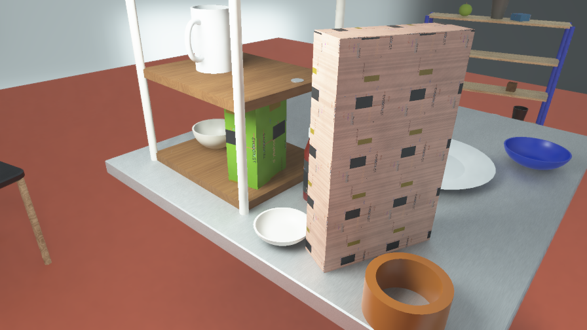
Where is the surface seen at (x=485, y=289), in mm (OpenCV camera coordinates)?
(250, 162, 530)

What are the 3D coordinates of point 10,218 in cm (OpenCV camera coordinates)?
(-145.6, 27.5, 209.2)

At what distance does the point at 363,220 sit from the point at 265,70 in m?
0.364

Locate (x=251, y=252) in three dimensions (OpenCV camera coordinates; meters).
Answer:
(-0.060, 0.126, 0.586)

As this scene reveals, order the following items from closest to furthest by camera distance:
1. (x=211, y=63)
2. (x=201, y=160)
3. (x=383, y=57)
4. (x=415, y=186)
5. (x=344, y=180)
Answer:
(x=383, y=57) → (x=344, y=180) → (x=415, y=186) → (x=211, y=63) → (x=201, y=160)

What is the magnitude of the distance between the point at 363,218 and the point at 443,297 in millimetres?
136

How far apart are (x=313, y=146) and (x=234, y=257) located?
4.755ft

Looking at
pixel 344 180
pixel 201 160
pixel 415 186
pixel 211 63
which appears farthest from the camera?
pixel 201 160

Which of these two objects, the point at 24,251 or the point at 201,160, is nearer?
the point at 201,160

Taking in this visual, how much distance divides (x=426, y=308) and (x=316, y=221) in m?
0.172

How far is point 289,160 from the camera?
81.3 centimetres

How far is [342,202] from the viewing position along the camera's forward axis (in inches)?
19.95

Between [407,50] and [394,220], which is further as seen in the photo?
[394,220]

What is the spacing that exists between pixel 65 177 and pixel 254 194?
2.221m

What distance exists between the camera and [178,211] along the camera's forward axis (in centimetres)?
69.1

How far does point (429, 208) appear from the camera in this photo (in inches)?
23.01

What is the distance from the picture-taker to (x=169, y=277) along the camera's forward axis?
5.694 ft

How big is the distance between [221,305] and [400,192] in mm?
1255

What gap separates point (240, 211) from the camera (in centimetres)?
66.6

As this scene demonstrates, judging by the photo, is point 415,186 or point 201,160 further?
point 201,160

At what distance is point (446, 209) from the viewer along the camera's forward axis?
27.36 inches

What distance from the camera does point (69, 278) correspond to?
5.637 feet

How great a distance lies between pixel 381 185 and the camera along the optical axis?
523mm
